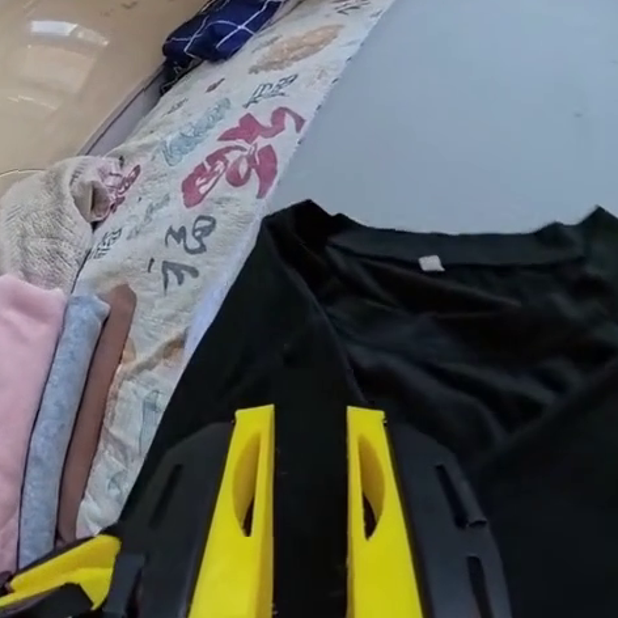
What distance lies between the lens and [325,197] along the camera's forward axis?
1.507 feet

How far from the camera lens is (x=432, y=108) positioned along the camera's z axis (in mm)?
464

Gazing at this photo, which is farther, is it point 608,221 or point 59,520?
point 59,520

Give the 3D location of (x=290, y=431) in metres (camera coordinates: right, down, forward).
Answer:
(-0.015, 0.097, 0.285)

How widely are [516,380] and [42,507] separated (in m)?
0.609

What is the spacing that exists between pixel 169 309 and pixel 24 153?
1228mm

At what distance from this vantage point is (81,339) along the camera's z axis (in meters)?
0.517

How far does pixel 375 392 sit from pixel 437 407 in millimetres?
52

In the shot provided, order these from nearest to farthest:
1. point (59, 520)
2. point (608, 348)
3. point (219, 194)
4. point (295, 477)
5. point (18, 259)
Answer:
point (608, 348)
point (295, 477)
point (59, 520)
point (219, 194)
point (18, 259)

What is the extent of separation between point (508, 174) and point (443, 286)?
0.540 ft

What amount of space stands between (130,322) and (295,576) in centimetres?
50.1

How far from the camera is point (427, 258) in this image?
1.039 feet

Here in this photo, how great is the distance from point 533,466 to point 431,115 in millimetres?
437

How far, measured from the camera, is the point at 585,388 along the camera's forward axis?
0.199 metres

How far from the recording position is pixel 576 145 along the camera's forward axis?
1.080 feet

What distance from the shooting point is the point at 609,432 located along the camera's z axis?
181 millimetres

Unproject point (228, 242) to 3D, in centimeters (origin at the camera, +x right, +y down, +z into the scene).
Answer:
(-11.5, -9.9, 54.4)

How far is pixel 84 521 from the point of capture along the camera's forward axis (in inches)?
16.98

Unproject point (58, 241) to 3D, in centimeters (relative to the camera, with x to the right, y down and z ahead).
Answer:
(-60.6, -20.4, 81.1)

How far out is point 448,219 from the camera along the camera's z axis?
351 mm

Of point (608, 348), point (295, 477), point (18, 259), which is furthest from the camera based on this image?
point (18, 259)

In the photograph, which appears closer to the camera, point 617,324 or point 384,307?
point 617,324

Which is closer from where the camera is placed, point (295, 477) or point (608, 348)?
point (608, 348)
